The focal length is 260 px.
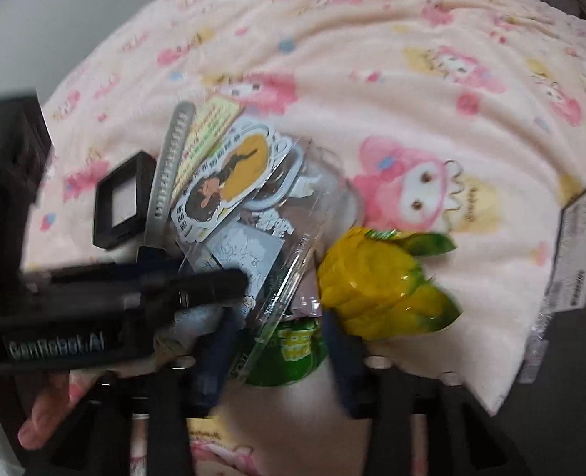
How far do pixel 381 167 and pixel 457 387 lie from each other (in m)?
0.13

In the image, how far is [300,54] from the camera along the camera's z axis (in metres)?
0.20

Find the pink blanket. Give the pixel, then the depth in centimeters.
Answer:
(387, 99), 16.5 centimeters

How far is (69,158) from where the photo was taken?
9.02 inches

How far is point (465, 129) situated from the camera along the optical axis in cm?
14.6

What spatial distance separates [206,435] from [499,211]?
227 mm

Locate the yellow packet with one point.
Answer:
(382, 287)

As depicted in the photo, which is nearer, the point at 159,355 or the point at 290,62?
the point at 159,355

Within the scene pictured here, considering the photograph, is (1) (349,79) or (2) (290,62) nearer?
(1) (349,79)

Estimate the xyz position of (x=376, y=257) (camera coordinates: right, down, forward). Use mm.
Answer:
(41, 9, 121)

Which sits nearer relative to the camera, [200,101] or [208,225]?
[208,225]

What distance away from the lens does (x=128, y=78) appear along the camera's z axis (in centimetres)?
25.7

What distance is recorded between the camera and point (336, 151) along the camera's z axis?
163 mm

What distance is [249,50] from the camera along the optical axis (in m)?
0.22

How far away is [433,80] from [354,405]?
0.23 meters

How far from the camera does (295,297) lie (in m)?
0.13

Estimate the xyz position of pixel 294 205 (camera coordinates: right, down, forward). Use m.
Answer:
(0.001, -0.017, 0.134)

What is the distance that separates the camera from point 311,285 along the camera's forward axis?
12.8 cm

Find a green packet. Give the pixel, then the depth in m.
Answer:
(295, 349), 0.126 m

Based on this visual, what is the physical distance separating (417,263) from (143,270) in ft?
0.51
